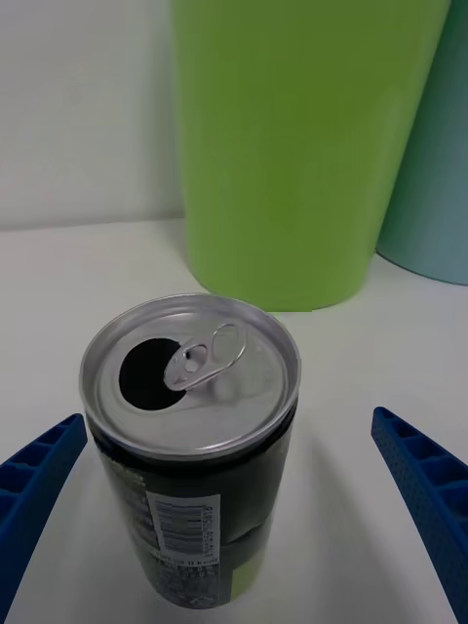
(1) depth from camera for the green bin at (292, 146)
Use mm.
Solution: 206
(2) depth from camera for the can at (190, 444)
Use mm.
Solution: 78
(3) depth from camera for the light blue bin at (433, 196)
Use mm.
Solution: 284
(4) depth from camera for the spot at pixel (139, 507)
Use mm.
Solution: 92
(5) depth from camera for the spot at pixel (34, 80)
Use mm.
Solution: 303
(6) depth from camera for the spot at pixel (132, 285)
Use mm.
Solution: 304
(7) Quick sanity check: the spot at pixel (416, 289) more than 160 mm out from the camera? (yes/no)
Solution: Yes
